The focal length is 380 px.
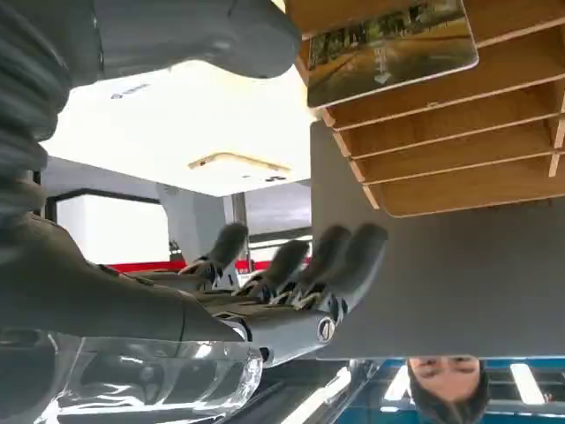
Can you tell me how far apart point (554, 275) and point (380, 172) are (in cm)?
17.2

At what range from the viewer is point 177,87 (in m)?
0.314

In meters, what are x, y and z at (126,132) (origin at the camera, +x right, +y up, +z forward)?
(-0.159, 0.081, 0.399)

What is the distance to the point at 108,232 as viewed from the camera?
310.4 centimetres

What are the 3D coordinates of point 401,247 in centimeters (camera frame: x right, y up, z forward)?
(10.1, -3.0, 31.8)

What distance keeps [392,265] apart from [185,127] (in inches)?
9.75

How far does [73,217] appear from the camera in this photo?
10.024 ft

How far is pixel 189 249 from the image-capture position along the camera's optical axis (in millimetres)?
1485

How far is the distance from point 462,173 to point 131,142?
0.347 meters

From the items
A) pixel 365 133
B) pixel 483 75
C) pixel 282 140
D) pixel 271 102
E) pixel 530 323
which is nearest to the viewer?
pixel 483 75

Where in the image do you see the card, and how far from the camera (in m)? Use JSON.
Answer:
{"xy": [391, 49], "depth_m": 0.115}

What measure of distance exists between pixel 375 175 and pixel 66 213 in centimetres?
339.1

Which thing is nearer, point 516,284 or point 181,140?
point 516,284

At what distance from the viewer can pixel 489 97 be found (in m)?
0.169

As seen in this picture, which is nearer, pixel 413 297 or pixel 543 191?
pixel 543 191

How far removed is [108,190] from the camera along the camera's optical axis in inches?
127.97

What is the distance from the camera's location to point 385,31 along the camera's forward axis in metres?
0.121

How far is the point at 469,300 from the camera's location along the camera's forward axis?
285 millimetres
